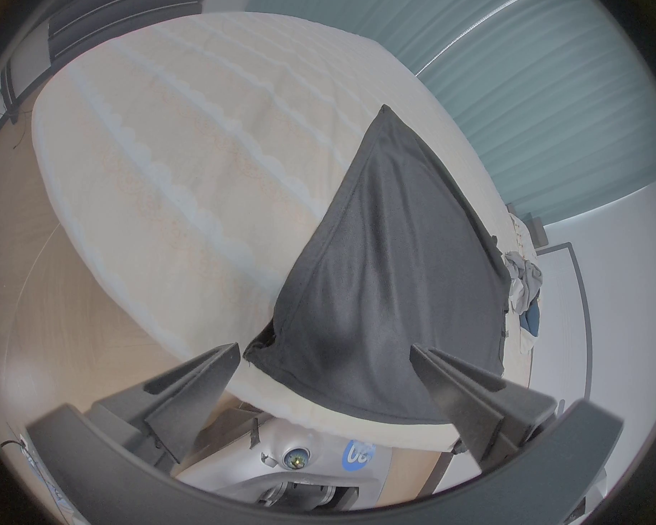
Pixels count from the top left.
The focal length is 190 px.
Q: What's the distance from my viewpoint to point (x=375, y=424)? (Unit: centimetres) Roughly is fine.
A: 15 cm
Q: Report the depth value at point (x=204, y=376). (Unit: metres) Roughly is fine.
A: 0.06 m
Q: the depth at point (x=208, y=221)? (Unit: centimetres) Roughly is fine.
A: 11 cm
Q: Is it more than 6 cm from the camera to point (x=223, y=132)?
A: yes
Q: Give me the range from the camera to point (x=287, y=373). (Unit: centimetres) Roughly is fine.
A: 12 cm
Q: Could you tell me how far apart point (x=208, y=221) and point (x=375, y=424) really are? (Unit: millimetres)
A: 232 mm
